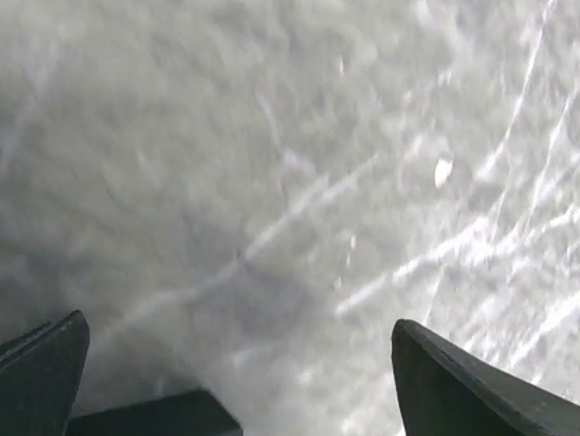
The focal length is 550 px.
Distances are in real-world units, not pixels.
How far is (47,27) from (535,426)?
130 millimetres

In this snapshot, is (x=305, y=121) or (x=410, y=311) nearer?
(x=305, y=121)

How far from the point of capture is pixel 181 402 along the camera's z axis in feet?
0.545

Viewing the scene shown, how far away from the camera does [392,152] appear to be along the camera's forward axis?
200 millimetres

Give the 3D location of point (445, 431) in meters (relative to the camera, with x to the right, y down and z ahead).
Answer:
(0.030, 0.041, 0.103)

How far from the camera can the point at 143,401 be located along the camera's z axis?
0.164 meters

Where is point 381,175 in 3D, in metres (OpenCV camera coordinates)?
(0.032, -0.015, 0.200)

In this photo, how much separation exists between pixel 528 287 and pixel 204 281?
17.4 centimetres

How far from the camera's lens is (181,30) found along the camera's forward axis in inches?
5.86

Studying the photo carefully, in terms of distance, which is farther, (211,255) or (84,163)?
(211,255)

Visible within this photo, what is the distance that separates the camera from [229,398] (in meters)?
0.183

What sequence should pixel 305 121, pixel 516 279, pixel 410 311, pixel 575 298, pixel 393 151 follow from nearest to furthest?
pixel 305 121, pixel 393 151, pixel 410 311, pixel 516 279, pixel 575 298

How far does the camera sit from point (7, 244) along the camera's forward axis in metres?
0.134

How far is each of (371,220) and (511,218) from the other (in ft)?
0.273

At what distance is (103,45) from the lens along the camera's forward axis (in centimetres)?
13.8

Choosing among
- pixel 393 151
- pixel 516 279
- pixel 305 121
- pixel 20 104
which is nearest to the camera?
pixel 20 104

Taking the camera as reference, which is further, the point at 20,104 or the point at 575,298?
the point at 575,298

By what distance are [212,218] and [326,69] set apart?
0.059 metres

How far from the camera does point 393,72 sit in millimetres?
193

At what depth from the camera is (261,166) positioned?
0.171 m

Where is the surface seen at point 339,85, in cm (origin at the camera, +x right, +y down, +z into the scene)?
(1.5, -4.2, 18.1)

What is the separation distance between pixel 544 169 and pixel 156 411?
196mm
